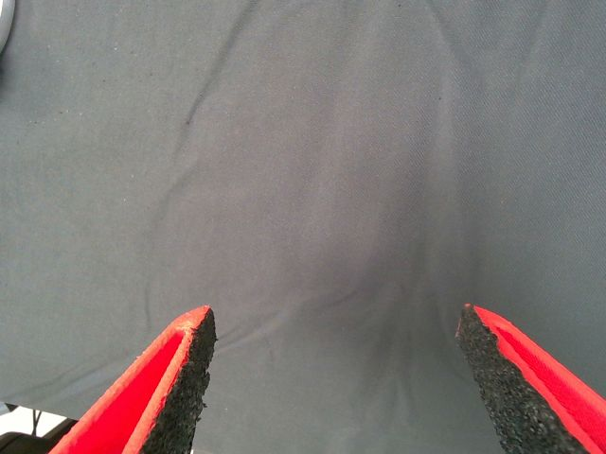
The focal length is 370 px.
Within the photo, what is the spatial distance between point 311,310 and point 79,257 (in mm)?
143

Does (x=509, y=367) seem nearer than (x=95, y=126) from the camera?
Yes

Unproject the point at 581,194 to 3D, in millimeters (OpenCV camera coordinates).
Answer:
(151, -22, 196)

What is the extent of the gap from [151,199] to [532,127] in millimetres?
211

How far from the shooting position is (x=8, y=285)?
0.22m

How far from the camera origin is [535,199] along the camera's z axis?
0.20 metres

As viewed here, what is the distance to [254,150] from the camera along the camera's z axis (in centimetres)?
19.9

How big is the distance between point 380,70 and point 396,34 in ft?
0.06

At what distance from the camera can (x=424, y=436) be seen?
0.770 ft

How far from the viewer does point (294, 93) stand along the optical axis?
0.626 ft

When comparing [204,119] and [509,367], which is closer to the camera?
[509,367]

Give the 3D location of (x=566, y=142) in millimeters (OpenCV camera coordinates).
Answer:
(138, -49, 191)

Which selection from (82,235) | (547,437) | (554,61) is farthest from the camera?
(82,235)

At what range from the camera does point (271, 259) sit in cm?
21.3

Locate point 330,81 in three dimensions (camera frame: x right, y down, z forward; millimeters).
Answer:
(13, -79, 189)

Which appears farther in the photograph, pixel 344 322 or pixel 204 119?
pixel 344 322

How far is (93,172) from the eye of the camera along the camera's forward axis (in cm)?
20.4

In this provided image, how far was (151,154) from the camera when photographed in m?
0.20

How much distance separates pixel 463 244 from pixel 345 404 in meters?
0.12

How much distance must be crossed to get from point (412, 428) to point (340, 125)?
0.20m

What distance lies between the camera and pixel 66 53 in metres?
0.19

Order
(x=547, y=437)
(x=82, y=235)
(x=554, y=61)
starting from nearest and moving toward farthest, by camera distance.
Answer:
1. (x=547, y=437)
2. (x=554, y=61)
3. (x=82, y=235)

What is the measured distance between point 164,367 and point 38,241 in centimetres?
19.3
